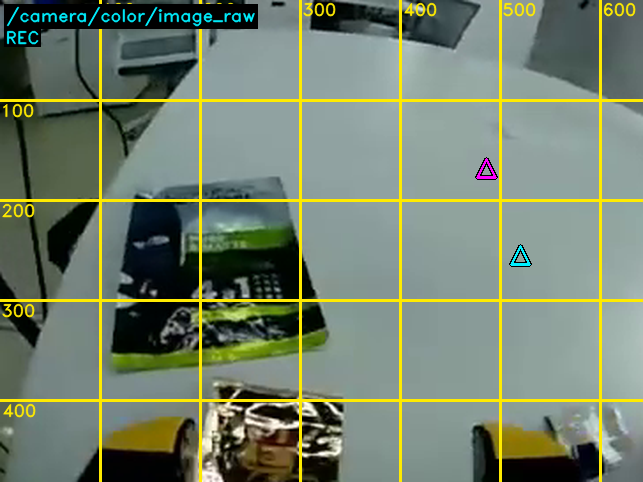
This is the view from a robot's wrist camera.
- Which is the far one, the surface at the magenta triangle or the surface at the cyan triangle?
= surface at the magenta triangle
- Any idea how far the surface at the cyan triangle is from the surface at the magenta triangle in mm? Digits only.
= 134
